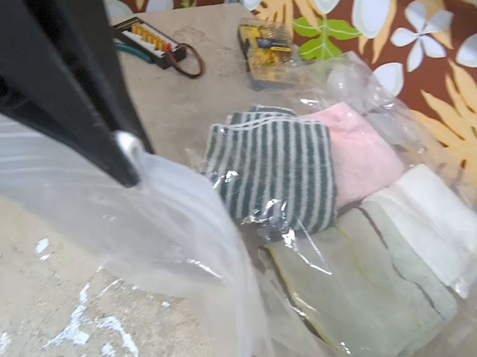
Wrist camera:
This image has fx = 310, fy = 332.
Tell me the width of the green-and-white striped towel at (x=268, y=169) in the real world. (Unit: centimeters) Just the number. 17.5
